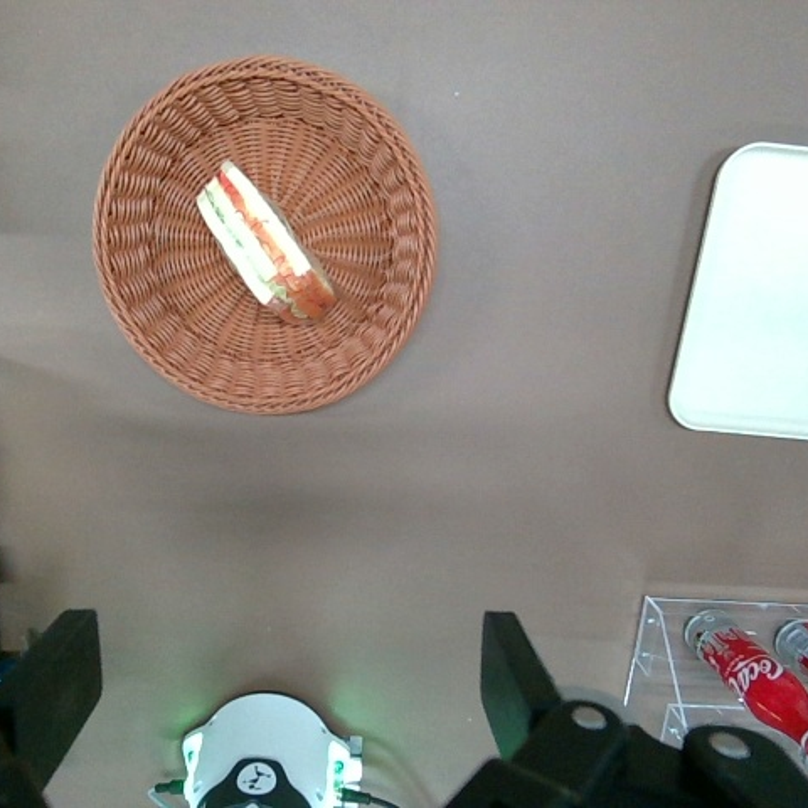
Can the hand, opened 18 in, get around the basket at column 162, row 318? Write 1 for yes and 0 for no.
1
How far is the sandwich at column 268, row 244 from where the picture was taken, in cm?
51 cm.
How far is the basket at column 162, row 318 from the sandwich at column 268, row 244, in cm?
15 cm.
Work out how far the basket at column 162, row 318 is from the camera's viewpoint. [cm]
60 cm.
